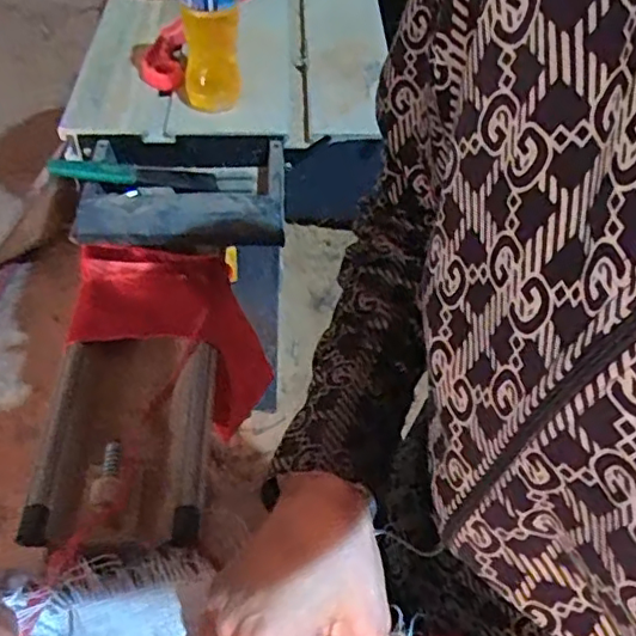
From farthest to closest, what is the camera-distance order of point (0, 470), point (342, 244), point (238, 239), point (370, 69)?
1. point (342, 244)
2. point (0, 470)
3. point (370, 69)
4. point (238, 239)

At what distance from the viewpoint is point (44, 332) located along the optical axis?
5.395 ft

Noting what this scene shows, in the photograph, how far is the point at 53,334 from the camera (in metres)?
1.67

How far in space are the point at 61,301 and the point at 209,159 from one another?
1.08 metres

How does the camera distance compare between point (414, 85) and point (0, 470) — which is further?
point (0, 470)

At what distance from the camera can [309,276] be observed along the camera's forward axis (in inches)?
72.32

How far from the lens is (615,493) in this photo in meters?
0.21

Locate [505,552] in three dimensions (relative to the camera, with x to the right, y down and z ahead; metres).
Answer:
(0.078, 0.099, 0.281)

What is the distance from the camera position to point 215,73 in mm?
761

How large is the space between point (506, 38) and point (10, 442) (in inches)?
57.59

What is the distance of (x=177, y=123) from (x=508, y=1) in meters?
0.60

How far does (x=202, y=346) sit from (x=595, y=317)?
1.654ft

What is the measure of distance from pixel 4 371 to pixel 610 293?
159.8 centimetres

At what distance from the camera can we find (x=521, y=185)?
0.23 m

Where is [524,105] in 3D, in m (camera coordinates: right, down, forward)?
(0.068, -0.070, 0.228)

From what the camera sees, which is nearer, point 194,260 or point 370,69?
point 194,260

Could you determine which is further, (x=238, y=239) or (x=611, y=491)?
(x=238, y=239)

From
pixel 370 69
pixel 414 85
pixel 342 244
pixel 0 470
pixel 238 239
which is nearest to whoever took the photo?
pixel 414 85

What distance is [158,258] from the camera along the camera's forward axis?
0.74m

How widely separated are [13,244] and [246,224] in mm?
1295

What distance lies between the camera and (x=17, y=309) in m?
1.67

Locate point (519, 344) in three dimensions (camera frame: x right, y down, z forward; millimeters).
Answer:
(70, 9, 235)

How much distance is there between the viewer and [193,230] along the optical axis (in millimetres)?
680
